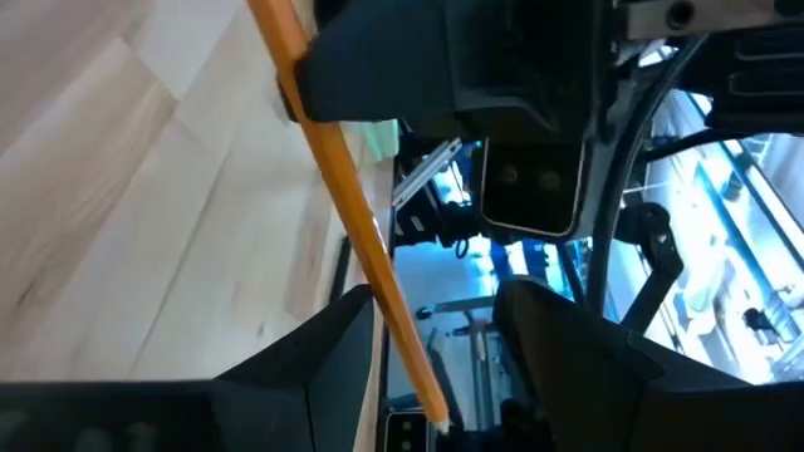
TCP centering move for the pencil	0.022 meters left, then 0.031 meters up.
